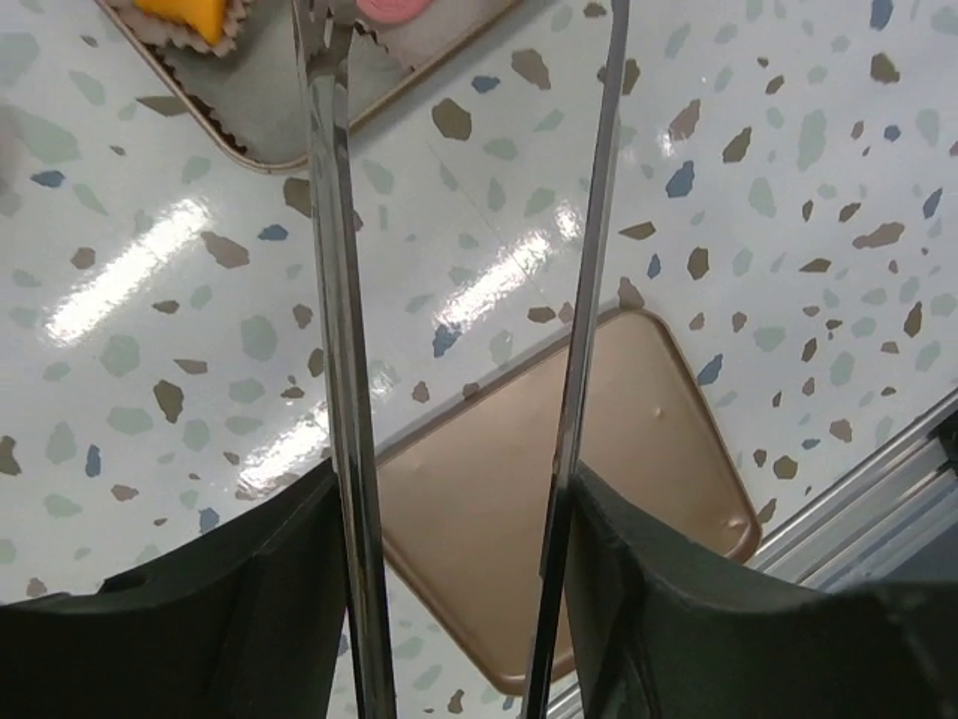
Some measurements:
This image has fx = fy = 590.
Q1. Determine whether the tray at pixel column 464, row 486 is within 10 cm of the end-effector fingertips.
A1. no

